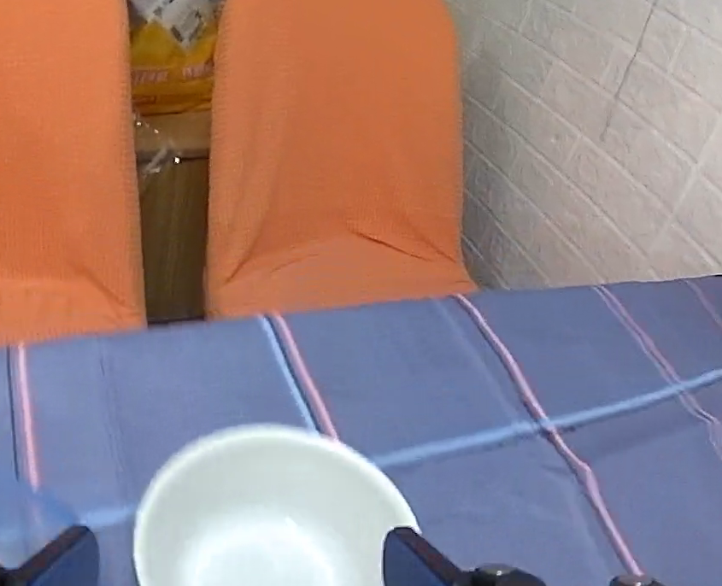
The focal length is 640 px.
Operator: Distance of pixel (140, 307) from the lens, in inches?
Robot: The camera is 27.9 in from pixel (140, 307).
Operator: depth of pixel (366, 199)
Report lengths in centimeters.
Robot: It's about 88.0 cm away.
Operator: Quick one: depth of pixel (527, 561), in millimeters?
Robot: Pixel (527, 561) sits about 302 mm away.
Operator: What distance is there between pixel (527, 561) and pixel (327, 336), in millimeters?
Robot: Just about 179 mm.
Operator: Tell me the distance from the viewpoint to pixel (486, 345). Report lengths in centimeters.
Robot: It's about 42.7 cm away.
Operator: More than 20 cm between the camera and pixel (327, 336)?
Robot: yes
